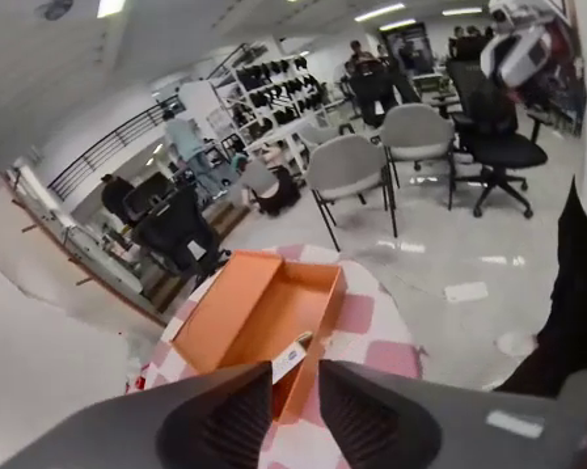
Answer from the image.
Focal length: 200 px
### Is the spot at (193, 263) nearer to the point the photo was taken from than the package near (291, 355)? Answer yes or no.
no

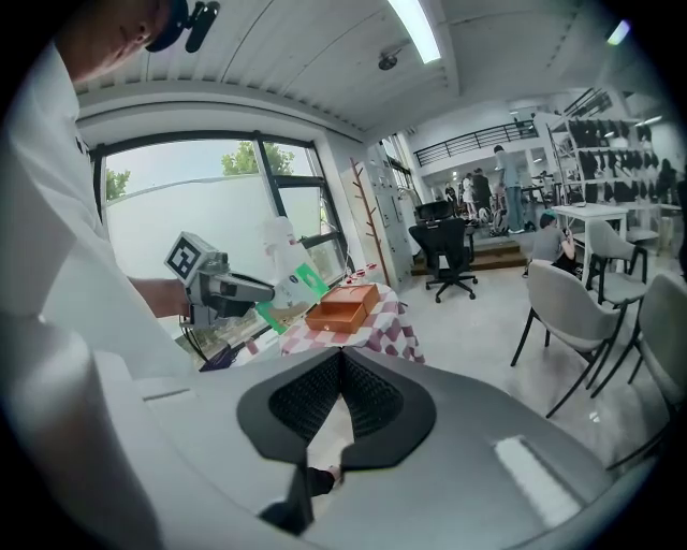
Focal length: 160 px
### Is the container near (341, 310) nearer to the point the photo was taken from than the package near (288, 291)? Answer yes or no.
no

